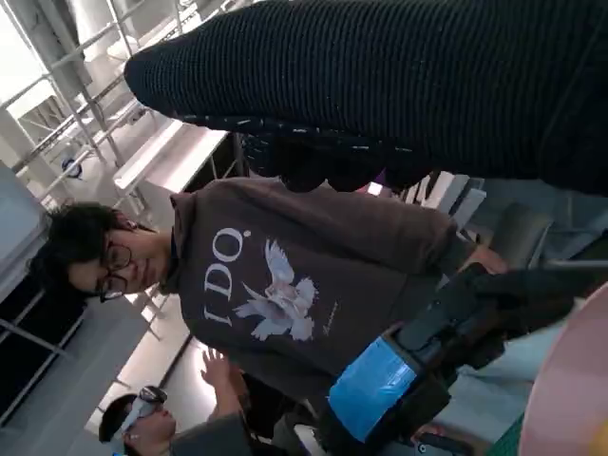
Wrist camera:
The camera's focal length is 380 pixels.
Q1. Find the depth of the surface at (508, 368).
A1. 67.1 centimetres.

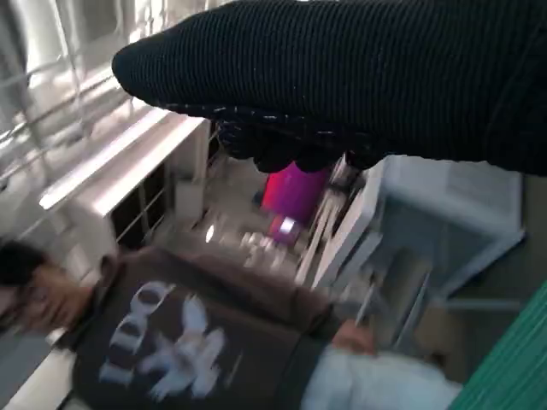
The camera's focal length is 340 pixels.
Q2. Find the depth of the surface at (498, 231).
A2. 161.7 centimetres.

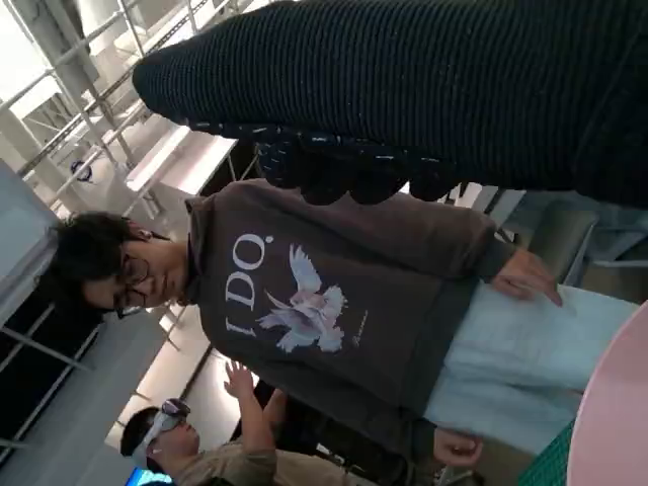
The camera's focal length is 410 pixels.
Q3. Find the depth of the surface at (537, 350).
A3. 65.9 centimetres.

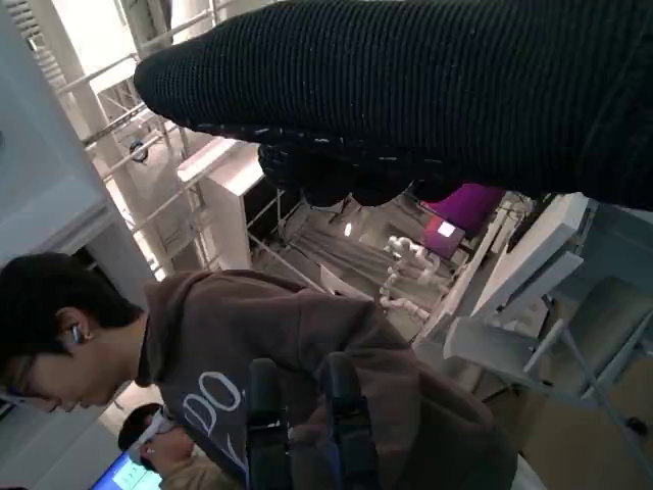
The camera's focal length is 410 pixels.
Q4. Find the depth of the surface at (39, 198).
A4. 184.6 centimetres.

